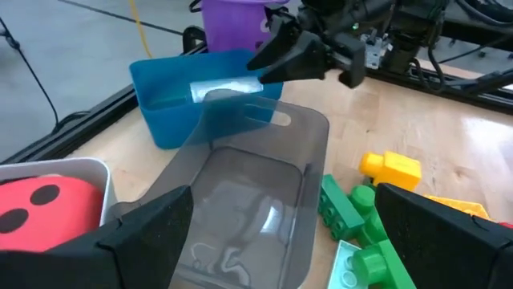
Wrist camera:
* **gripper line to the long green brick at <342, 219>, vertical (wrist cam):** down: 3.6 inches
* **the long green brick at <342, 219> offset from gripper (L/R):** right: 2.7 inches
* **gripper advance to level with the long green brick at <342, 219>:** 4.3 inches
